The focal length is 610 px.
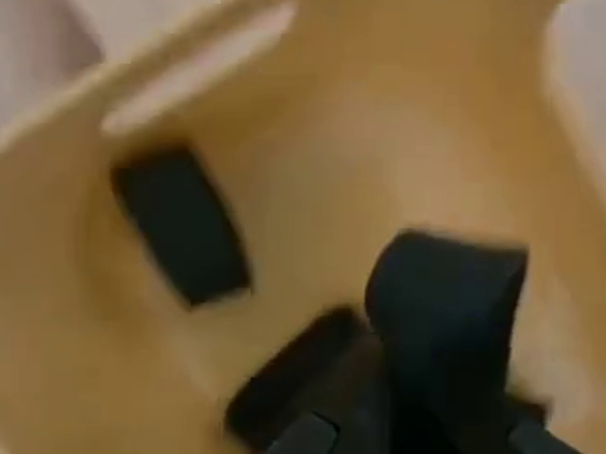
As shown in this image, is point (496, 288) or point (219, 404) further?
point (219, 404)

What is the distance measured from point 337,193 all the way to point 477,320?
106 millimetres

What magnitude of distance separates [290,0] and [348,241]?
0.286ft

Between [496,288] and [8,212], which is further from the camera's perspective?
[8,212]

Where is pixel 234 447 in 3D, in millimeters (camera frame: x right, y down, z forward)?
(-21, 69, 188)

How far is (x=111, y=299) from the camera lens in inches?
7.19

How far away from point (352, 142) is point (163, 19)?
7.0 cm

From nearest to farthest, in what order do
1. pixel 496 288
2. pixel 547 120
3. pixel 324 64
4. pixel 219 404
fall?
pixel 496 288
pixel 547 120
pixel 324 64
pixel 219 404

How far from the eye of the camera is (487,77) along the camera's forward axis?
0.538ft

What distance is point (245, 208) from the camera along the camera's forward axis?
0.194 metres

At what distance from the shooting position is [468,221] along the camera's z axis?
0.623ft

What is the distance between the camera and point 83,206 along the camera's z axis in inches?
6.25

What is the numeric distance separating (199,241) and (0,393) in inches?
2.17

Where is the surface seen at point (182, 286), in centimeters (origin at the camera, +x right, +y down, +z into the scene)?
(-3.1, 1.6, 16.0)

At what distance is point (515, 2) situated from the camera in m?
0.128

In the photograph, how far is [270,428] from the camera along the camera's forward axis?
181 mm

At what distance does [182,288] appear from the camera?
0.161 metres

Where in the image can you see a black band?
(444, 311)
